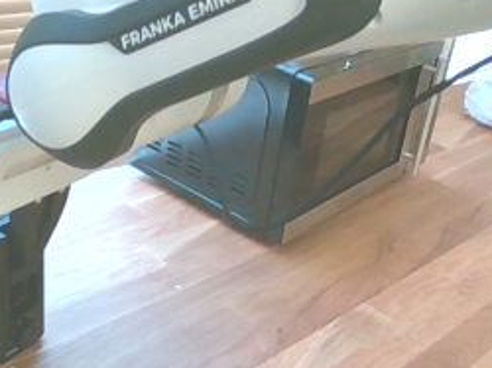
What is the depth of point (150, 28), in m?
0.434
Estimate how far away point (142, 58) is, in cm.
44.2
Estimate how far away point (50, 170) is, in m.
0.659
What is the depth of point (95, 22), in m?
0.455
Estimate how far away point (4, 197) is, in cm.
63.0
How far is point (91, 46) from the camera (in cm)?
45.5
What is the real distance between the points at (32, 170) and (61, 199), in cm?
8.2
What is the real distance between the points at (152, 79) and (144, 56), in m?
0.014
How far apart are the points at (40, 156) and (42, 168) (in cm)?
1.2
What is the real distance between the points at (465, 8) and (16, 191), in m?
0.397
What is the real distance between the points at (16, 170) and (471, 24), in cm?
37.9
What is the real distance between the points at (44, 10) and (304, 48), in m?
0.249
